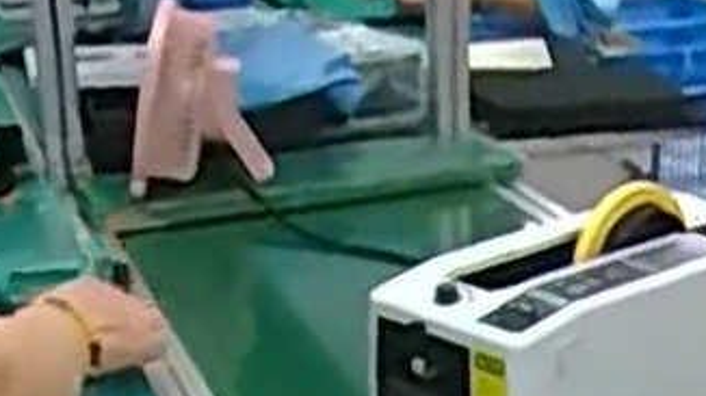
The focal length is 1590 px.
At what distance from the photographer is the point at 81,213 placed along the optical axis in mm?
1722

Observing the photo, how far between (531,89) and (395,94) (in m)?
0.376

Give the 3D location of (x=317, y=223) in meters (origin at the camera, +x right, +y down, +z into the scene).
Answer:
(-0.039, 0.029, 1.732)

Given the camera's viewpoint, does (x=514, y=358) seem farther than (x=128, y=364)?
No

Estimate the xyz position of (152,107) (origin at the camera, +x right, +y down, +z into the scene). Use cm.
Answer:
(-23.5, -10.6, 188.0)

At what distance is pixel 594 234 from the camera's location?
3.433 ft

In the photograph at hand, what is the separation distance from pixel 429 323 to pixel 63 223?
2.829ft

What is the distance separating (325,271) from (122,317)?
2.114 feet

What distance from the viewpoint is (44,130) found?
1954 millimetres

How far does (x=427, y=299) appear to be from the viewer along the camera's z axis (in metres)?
0.980

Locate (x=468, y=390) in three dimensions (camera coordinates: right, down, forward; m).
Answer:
(0.070, 0.117, 0.953)

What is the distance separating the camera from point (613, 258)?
101.3 cm

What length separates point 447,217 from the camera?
5.969ft

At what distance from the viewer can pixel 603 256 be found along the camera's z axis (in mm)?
1016

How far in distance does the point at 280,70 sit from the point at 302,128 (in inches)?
3.74

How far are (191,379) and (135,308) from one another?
2.75 inches

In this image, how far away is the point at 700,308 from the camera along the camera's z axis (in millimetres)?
1008

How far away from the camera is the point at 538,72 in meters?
2.426

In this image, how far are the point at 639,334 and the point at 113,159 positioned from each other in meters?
1.081
